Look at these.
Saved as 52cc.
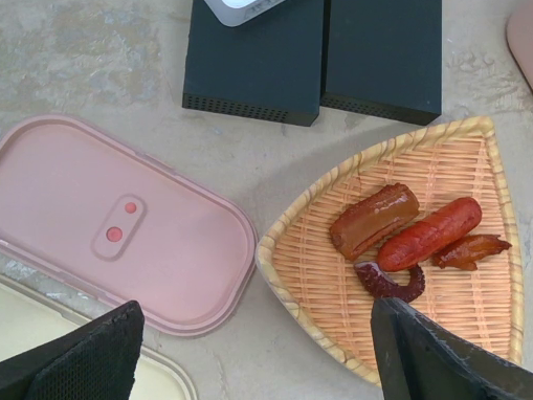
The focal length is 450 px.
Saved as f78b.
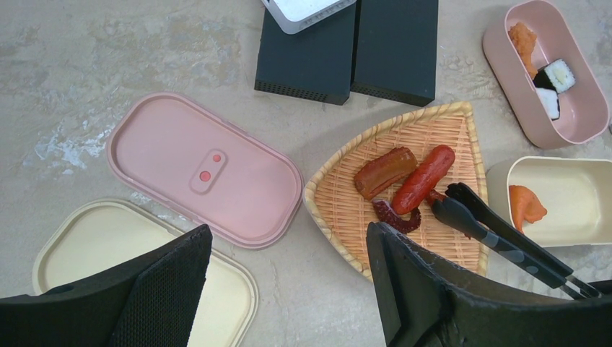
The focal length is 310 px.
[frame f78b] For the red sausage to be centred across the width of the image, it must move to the left.
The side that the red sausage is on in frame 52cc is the right.
